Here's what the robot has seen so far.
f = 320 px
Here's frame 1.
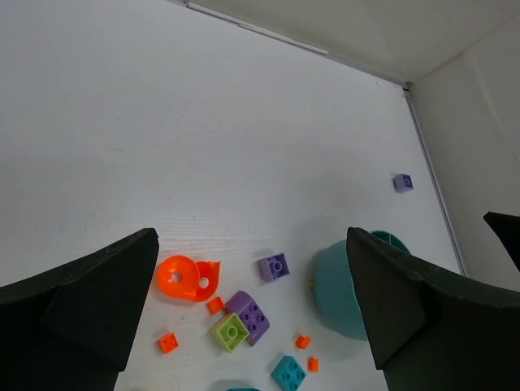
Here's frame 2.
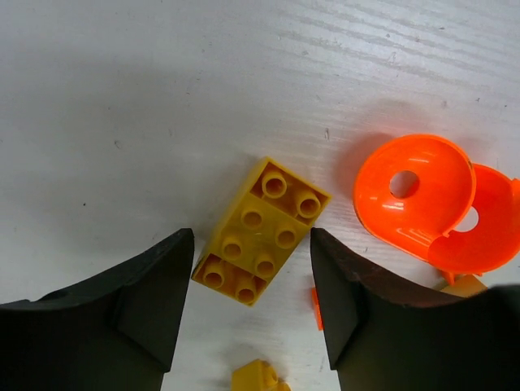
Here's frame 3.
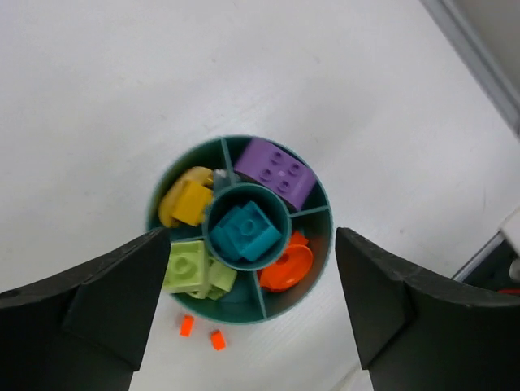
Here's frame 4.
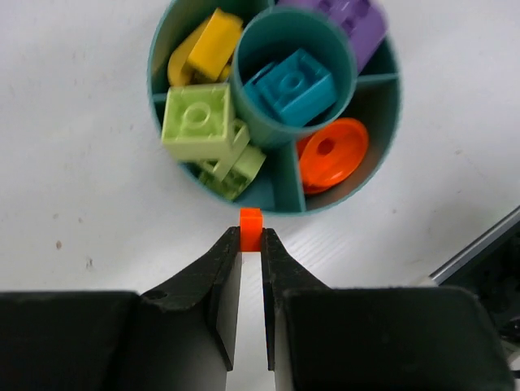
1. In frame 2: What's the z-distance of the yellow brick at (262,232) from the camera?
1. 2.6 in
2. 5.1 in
2. 5.1 in
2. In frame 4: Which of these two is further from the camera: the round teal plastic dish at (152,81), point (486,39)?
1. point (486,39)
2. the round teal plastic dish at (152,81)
1. point (486,39)
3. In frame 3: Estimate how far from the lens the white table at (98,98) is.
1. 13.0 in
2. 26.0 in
1. 13.0 in
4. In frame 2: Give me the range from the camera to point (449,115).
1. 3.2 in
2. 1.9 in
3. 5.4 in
3. 5.4 in
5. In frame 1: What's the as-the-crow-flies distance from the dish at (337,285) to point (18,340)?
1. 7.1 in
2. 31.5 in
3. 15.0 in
3. 15.0 in
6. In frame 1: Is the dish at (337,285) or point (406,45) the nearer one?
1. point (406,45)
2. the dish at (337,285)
2. the dish at (337,285)
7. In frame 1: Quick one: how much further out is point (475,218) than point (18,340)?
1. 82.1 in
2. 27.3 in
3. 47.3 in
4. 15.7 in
2. 27.3 in
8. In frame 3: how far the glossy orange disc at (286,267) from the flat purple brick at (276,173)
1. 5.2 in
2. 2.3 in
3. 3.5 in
3. 3.5 in
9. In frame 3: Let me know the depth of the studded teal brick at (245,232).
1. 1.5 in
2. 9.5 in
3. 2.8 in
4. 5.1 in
2. 9.5 in
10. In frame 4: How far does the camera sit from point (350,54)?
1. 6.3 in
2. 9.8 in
1. 6.3 in
